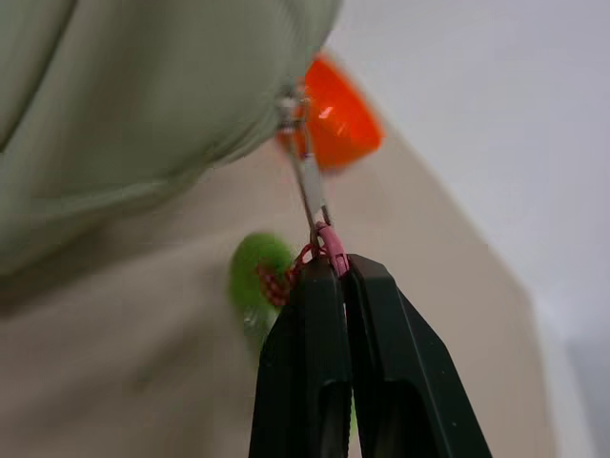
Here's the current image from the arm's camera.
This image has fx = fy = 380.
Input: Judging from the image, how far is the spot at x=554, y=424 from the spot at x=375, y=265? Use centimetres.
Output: around 45.4 centimetres
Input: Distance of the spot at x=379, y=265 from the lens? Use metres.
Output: around 0.087 metres
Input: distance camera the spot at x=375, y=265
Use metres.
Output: around 0.087 metres
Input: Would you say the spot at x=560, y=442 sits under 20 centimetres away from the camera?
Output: no
